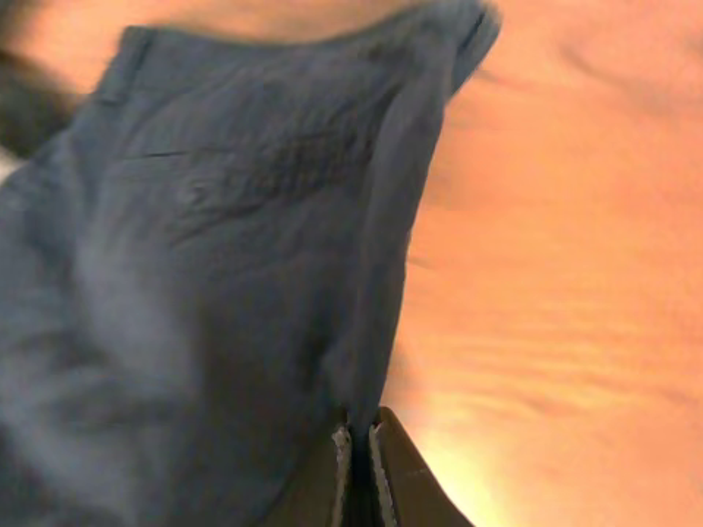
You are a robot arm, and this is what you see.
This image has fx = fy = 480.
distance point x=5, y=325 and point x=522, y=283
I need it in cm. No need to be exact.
About 32 centimeters, straight-line.
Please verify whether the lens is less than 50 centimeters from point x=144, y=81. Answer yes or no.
yes
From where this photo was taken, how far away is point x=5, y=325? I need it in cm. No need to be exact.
The camera is 29 centimeters from point x=5, y=325.
